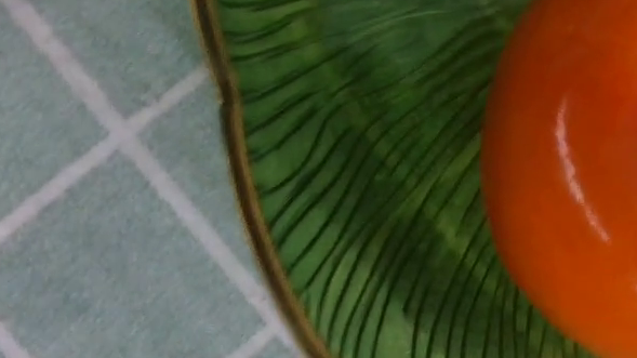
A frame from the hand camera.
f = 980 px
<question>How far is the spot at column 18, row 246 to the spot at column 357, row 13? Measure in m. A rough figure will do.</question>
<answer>About 0.08 m apart.</answer>
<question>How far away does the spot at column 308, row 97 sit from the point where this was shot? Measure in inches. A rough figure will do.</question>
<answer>8 in from the camera.</answer>
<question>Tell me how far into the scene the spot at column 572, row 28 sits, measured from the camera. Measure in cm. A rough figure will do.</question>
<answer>17 cm from the camera.</answer>
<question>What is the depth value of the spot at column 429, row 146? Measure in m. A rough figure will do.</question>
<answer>Maybe 0.21 m.</answer>
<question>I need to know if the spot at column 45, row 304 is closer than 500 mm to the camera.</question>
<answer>Yes.</answer>
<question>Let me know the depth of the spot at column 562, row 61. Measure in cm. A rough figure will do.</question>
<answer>Estimated at 17 cm.</answer>
